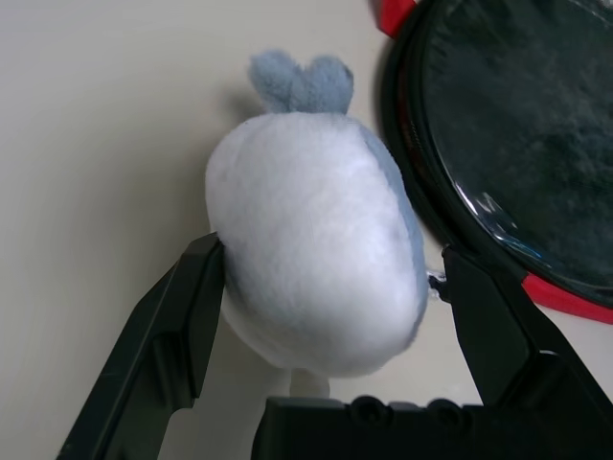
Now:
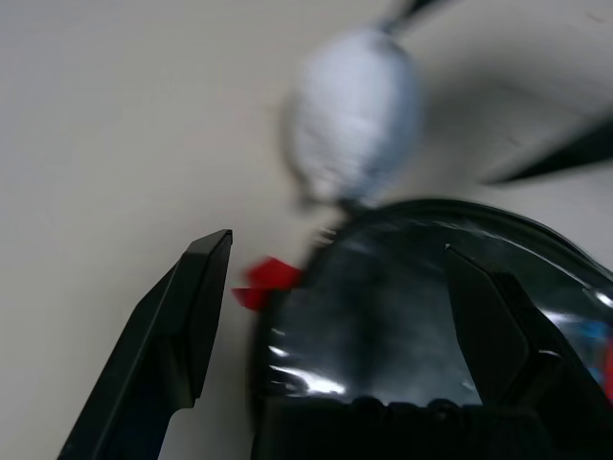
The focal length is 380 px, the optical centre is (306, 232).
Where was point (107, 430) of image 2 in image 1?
on the gripper
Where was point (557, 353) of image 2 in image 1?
on the gripper
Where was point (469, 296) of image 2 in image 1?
on the gripper
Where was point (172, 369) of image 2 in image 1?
on the gripper
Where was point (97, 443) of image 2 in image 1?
on the gripper
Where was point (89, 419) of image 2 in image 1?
on the gripper
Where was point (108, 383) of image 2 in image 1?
on the gripper
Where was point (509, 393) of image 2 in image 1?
on the gripper
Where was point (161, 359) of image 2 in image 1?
on the gripper
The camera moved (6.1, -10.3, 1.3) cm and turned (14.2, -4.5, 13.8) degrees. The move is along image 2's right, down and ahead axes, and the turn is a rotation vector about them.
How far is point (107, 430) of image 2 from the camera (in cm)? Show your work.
Same point in image 1: it moves with the camera, so can't triangulate
Depth ≈ 5.8 cm
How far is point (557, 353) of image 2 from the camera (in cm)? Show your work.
Same point in image 1: it moves with the camera, so can't triangulate
Depth ≈ 7.5 cm
